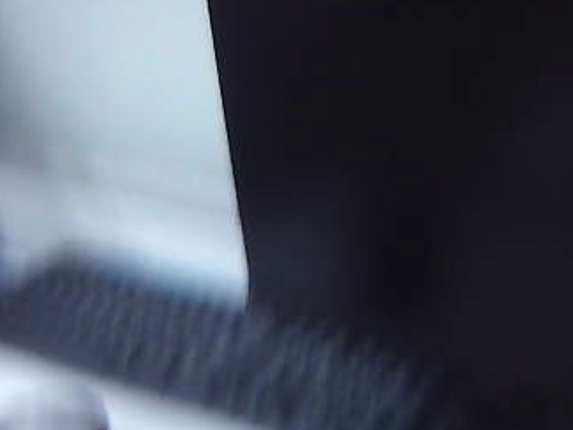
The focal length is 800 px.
- Which is nearer to us in this shot, the spot at pixel [50, 318] or the spot at pixel [304, 41]?
- The spot at pixel [304, 41]
- Which is nearer to us in this shot, the spot at pixel [323, 325] or the spot at pixel [556, 101]?
- The spot at pixel [556, 101]
- Which is nearer to us in this shot, the spot at pixel [198, 399] or the spot at pixel [494, 415]?
- The spot at pixel [494, 415]
- what is distance of the spot at pixel [194, 245] to the camera
[m]
- About 0.727 meters
- What is the direct line distance between the spot at pixel [194, 245] and the spot at pixel [323, 325]? [m]
- About 0.228 meters
